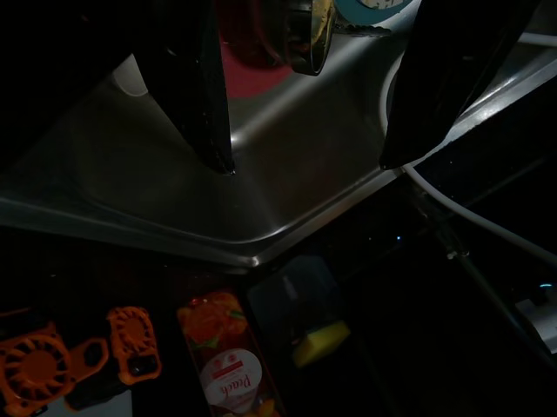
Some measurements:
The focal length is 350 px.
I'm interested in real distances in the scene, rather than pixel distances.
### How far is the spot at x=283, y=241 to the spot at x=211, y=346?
18.1 cm

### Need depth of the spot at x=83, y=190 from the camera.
28.3 cm

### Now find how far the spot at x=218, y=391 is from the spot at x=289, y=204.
27.3 cm

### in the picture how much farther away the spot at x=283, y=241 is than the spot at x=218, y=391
9.7 cm

